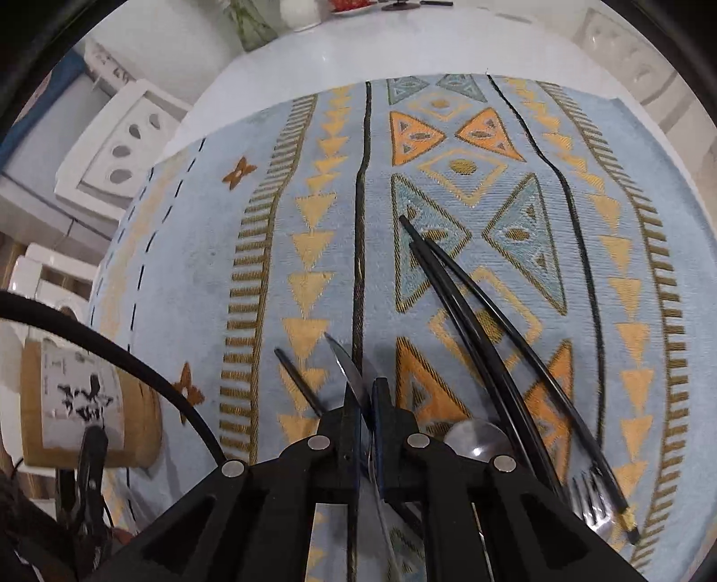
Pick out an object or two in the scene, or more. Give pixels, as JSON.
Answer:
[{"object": "metal spoon", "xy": [344, 365]}]

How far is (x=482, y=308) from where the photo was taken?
127 millimetres

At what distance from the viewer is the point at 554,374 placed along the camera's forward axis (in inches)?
4.28

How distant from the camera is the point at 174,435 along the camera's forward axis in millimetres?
159

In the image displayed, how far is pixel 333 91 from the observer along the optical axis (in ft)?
0.743

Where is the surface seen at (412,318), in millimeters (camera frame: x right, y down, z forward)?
(26, 0, 136)

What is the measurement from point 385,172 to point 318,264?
75 mm

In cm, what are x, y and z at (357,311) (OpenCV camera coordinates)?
(-0.1, -0.3, 14.4)

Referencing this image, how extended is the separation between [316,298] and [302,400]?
56 mm

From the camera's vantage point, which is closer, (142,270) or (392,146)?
(392,146)

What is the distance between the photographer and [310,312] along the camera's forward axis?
0.151 meters

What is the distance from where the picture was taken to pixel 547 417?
10.5 cm

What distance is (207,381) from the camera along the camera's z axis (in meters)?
0.160

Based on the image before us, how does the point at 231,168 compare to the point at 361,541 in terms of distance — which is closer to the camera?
the point at 361,541

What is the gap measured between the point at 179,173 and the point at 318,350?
31.8 centimetres

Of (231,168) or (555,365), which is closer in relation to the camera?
(555,365)

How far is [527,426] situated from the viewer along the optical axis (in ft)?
0.338

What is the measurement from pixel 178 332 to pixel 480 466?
210mm
